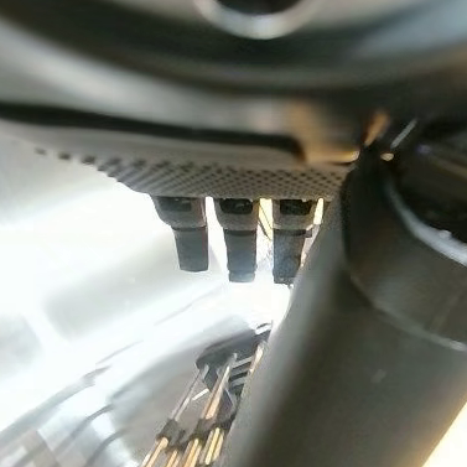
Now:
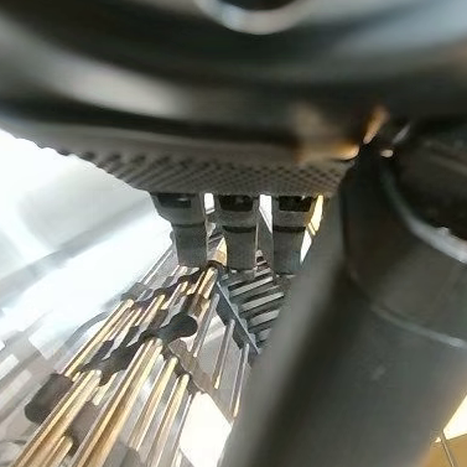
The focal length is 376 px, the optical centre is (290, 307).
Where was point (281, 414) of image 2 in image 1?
on the gripper
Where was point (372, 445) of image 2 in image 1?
on the gripper
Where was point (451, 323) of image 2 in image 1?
on the gripper
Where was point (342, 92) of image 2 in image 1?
on the gripper
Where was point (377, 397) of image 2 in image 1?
on the gripper
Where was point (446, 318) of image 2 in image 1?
on the gripper
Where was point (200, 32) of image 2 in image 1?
on the gripper
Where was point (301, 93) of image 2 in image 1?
on the gripper
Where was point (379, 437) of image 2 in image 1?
on the gripper
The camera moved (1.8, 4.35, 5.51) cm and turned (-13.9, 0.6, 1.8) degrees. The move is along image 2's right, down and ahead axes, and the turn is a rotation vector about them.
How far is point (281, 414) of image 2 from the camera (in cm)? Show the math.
Match in image 1: it moves with the camera, so can't triangulate
Depth ≈ 6.8 cm
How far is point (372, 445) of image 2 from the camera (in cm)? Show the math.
Match in image 1: it moves with the camera, so can't triangulate
Depth ≈ 6.4 cm
